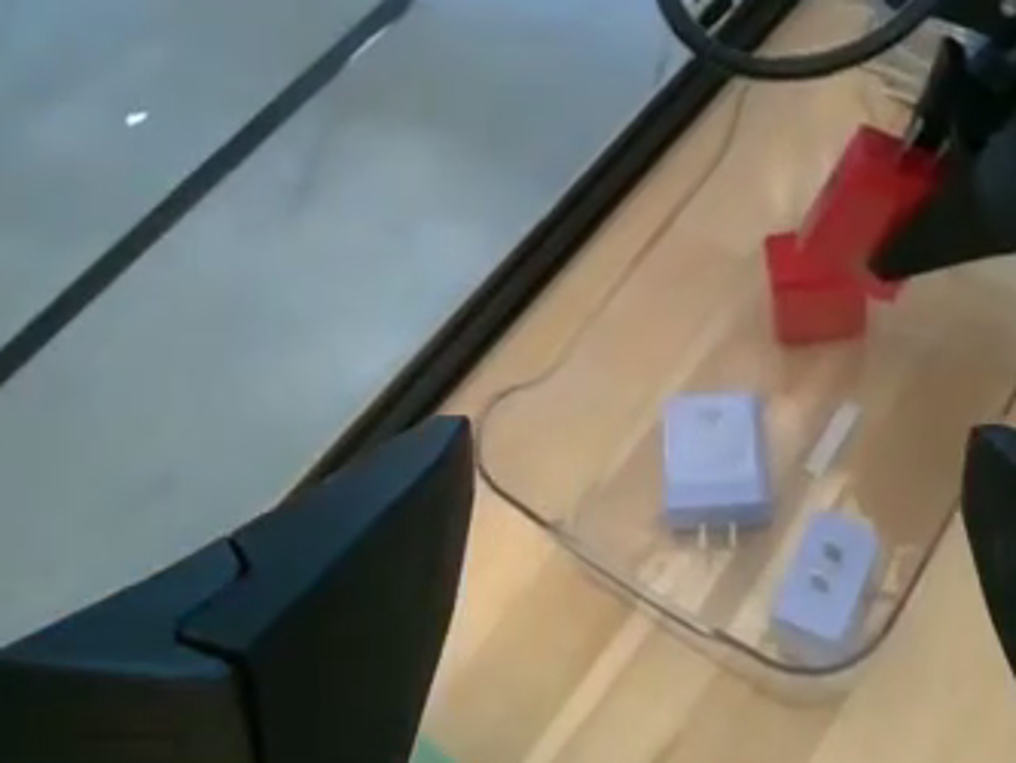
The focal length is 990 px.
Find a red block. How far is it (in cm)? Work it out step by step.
Pixel: (813, 294)
Endpoints: (770, 288), (864, 288)
Span in pixels = 864 − 770 = 94 px
True span ≈ 4.3 cm
Depth = focal length × true span / span in pixels = 990 × 4.3 / 94 = 45.3 cm
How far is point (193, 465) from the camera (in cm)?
152.2
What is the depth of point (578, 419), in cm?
49.4
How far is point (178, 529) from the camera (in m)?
1.46
